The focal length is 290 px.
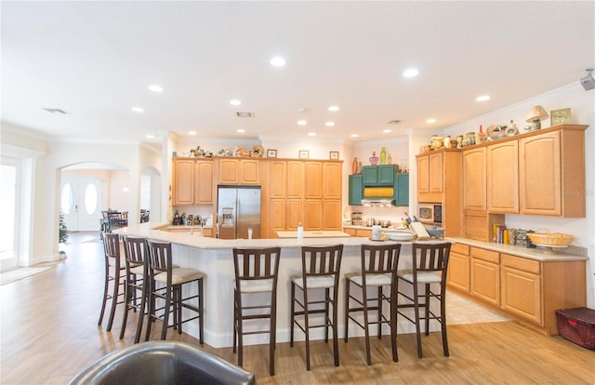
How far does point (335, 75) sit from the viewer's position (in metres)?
3.34

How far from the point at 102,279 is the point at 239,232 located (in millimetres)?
2679

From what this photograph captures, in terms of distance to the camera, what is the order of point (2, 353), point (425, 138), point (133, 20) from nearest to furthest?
point (133, 20) → point (2, 353) → point (425, 138)

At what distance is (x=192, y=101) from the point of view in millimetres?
4297

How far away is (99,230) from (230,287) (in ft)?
40.6

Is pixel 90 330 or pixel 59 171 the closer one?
pixel 90 330

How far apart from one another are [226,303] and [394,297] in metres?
1.75

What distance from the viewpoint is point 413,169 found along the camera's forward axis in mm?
6074

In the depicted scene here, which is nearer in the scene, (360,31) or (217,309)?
(360,31)

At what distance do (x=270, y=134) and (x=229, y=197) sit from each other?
1.68m

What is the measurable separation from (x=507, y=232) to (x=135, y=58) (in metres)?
5.43

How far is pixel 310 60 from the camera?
2.98 meters

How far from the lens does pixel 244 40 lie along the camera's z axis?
2594 millimetres

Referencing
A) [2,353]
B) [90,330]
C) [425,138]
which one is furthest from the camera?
[425,138]

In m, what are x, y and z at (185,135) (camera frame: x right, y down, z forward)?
(-2.61, -1.33, 6.65)

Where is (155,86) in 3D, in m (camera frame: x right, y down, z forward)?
(-1.84, -1.37, 3.70)

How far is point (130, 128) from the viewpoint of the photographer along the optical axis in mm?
5957

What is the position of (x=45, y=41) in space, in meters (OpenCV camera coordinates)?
(-2.31, -1.38, 2.62)

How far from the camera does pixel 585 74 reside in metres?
3.26

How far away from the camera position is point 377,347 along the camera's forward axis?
3045 millimetres

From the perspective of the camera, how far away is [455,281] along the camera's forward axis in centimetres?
473

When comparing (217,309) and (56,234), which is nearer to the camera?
(217,309)

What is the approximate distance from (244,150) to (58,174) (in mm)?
4565
